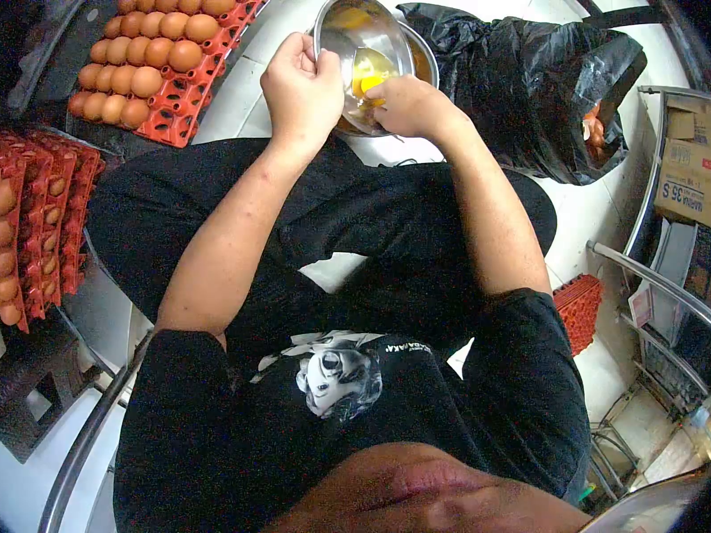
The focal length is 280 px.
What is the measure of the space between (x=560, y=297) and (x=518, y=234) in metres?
0.595

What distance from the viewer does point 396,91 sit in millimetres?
291

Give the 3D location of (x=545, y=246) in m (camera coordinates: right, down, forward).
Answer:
(0.319, -0.034, 0.377)

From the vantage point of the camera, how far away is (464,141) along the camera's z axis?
0.905ft

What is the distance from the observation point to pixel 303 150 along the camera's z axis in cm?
24.5

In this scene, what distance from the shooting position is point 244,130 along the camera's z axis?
1.551 feet

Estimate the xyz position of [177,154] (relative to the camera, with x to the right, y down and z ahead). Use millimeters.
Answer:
(-231, -149, 284)

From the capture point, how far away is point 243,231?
0.258m

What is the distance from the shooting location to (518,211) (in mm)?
298

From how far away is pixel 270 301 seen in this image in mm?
482

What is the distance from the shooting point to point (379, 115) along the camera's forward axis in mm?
334

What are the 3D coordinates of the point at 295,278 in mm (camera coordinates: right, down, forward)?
(-112, 22, 511)

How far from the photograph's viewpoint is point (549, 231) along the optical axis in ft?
1.235

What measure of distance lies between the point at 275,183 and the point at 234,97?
34.7 cm
